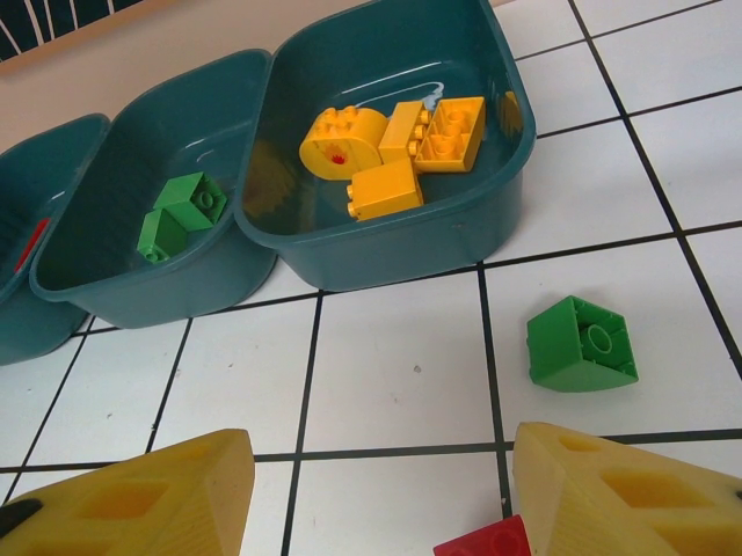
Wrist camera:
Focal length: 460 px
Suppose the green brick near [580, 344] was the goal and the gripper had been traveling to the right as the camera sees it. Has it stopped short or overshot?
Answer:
stopped short
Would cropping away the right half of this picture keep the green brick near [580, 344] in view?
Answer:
no
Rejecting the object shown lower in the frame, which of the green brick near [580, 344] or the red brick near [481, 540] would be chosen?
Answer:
the green brick
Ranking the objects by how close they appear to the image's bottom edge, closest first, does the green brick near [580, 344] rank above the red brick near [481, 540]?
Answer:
no
